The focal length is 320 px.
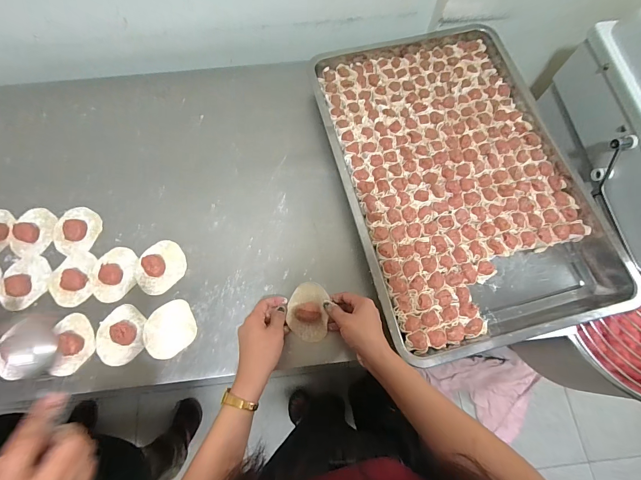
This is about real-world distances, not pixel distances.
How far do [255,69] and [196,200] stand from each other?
289mm

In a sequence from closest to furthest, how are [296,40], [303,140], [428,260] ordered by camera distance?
[428,260] < [303,140] < [296,40]

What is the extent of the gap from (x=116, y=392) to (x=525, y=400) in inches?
59.83

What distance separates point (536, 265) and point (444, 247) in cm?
16.6

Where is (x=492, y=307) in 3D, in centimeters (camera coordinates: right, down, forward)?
(27.6, 10.9, 51.2)

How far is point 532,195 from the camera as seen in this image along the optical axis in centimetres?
54.3

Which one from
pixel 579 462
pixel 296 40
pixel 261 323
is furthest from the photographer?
pixel 579 462

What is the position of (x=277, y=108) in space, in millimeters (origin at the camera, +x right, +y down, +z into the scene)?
(-83, -252, 609)

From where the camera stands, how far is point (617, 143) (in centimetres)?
56.7

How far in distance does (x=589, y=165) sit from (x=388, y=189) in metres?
0.45

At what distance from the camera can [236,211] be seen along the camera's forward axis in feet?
1.87

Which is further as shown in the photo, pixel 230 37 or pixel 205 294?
pixel 230 37

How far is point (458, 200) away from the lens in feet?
1.78

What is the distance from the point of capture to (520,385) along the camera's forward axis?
1181 millimetres

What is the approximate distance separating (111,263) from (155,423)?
958 mm

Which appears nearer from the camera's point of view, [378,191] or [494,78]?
[378,191]

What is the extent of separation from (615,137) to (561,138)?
0.396 feet

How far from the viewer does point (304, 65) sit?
61.0cm

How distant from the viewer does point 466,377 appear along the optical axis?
118.2cm

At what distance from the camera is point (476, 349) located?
438mm

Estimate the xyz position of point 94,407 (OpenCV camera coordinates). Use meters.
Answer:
(-0.834, 0.618, 1.178)

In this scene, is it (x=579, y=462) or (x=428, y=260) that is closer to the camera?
(x=428, y=260)

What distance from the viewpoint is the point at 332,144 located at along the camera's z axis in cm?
55.9
